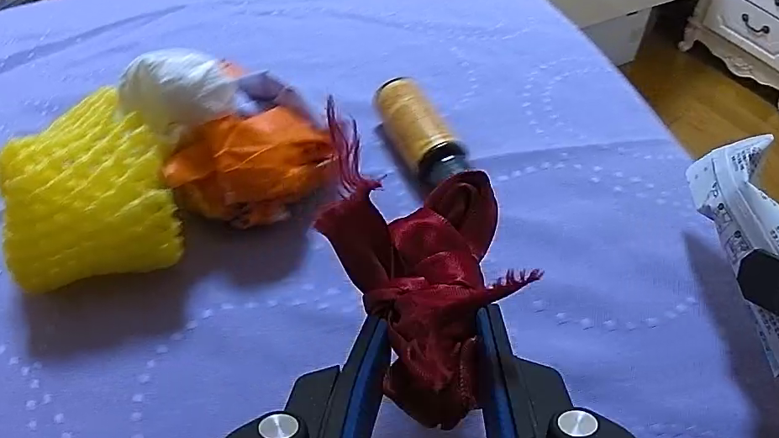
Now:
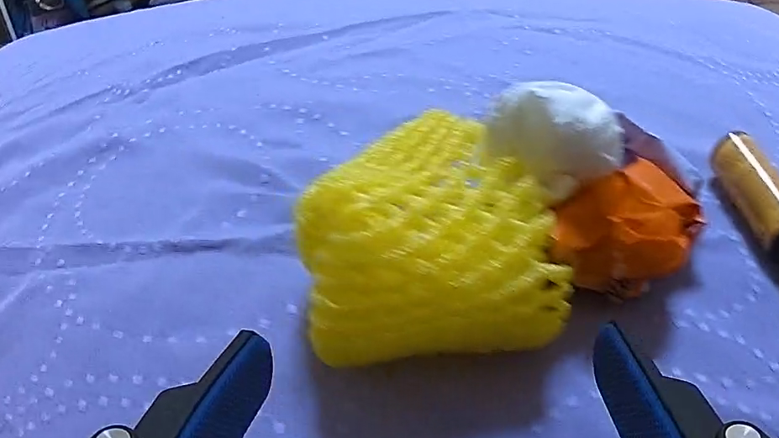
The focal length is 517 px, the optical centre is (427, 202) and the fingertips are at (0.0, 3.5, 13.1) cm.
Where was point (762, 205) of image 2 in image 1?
[410, 138]
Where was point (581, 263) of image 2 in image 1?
[202, 194]
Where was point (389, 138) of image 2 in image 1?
[71, 111]
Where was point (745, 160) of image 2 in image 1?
[401, 100]
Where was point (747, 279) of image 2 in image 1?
[391, 204]
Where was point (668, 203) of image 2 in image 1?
[284, 140]
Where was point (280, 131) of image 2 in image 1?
[27, 124]
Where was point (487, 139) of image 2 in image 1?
[119, 101]
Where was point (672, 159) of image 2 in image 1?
[307, 105]
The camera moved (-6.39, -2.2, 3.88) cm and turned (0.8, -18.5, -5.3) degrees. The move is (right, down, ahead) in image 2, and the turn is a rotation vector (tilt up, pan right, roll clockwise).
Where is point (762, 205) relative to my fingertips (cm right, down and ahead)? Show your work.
Match in image 1: (410, 138)
Lens distortion: too large to triangulate
Estimated depth ≈ 16.8 cm
Right of the camera ≈ 12.9 cm
Down from the camera ≈ 0.1 cm
Offset = (right, down, depth) − fingertips = (12.9, 0.1, 16.8) − (0.0, 3.5, 13.1) = (12.9, -3.4, 3.7) cm
Between the fingers? no
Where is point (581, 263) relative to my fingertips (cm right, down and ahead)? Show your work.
Match in image 1: (202, 194)
Lens distortion: too large to triangulate
Estimated depth ≈ 14.3 cm
Right of the camera ≈ 4.4 cm
Down from the camera ≈ 1.8 cm
Offset = (right, down, depth) − fingertips = (4.4, 1.8, 14.3) − (0.0, 3.5, 13.1) = (4.4, -1.7, 1.2) cm
Between the fingers? no
